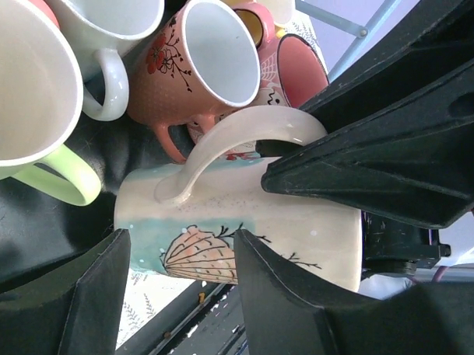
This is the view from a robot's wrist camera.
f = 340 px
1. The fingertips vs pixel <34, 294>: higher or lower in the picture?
In the picture, the fingertips appear higher than pixel <34, 294>.
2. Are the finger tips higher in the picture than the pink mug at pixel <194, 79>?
No.
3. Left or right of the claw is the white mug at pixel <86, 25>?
It's left for the white mug at pixel <86, 25>.
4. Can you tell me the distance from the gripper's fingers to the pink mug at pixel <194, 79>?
The gap is 11.7 cm.
